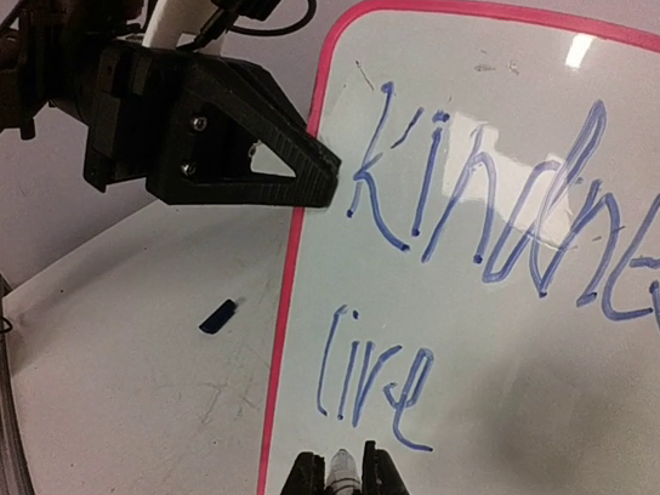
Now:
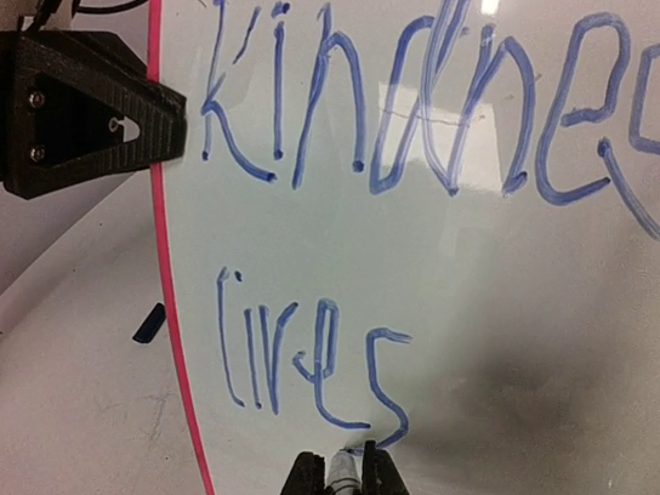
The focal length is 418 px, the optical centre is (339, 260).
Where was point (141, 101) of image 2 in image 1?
[302, 154]
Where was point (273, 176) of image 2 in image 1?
[407, 248]
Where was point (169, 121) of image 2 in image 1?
[324, 177]
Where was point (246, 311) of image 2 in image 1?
[355, 342]
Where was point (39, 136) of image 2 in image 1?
[193, 154]
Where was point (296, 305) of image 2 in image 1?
[400, 347]
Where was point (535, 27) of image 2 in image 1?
[630, 190]
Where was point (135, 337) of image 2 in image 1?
[201, 327]
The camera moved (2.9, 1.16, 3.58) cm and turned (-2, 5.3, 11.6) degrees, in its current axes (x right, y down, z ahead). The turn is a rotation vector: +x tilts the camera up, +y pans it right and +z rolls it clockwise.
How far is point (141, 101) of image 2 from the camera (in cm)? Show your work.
Match in image 1: (302, 154)
Lens distortion: too large to triangulate
Depth by eye ~ 12.4 cm
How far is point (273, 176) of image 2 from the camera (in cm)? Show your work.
Match in image 1: (407, 248)
Lens distortion: small
Corrected for the turn = (407, 248) rotated by (2, -5.3, -11.6) degrees = (363, 224)
Shift in x = 363 - 273 = 90 px
Pixels from centre = 363 - 339 = 24 px
Depth = (focal length * move right - pixels from centre * move ahead) / shift = (418 * 2.9 - 24 * 3.58) / 90 = (1212.2 - 85.92) / 90 = 1126.28 / 90 = 12.5 cm
